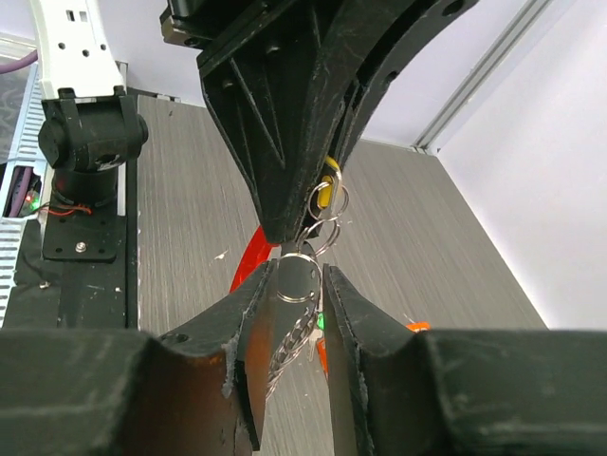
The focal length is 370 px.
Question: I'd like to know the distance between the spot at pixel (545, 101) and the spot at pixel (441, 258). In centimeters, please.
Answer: Roughly 38.5 cm.

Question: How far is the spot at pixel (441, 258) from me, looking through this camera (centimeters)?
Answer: Roughly 67.5 cm.

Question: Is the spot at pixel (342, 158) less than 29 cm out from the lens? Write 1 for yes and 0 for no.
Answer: 1

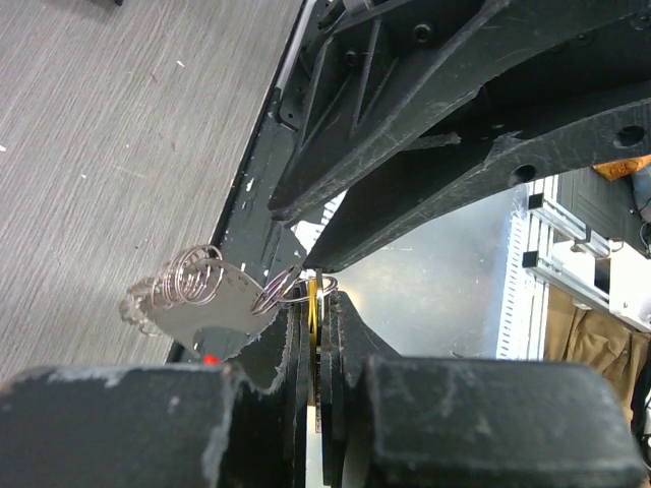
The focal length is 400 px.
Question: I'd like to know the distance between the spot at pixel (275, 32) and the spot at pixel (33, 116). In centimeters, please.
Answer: Roughly 28.4 cm.

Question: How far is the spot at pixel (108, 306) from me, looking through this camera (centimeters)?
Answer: Roughly 35.4 cm.

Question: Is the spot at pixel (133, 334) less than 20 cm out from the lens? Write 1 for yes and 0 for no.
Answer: 0

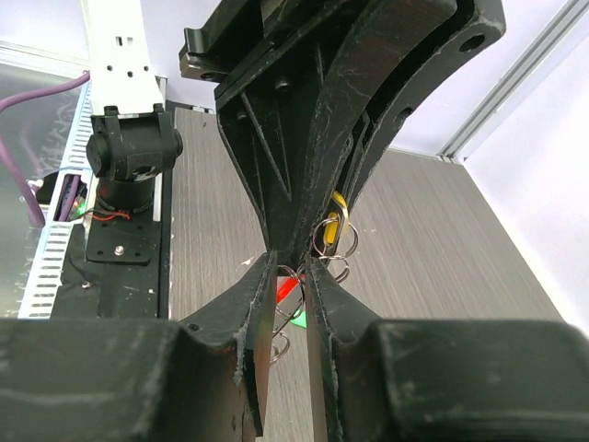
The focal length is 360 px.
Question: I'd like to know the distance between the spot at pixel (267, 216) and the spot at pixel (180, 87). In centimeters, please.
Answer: Roughly 60.4 cm.

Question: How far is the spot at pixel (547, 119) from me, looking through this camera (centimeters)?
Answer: Roughly 73.8 cm.

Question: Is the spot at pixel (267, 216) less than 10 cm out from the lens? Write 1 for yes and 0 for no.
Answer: 0

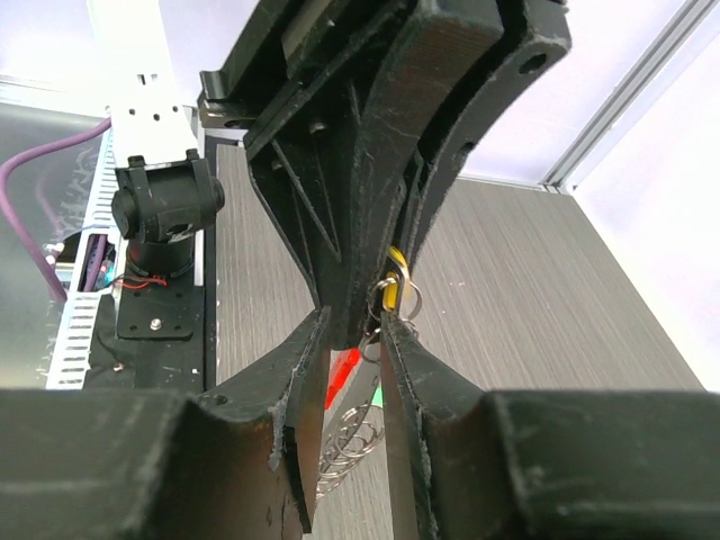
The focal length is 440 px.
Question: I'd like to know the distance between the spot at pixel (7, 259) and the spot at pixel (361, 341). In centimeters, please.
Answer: Roughly 44.4 cm.

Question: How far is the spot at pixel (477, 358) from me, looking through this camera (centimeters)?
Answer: Roughly 54.7 cm.

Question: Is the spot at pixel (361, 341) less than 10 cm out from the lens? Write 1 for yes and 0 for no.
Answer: 0

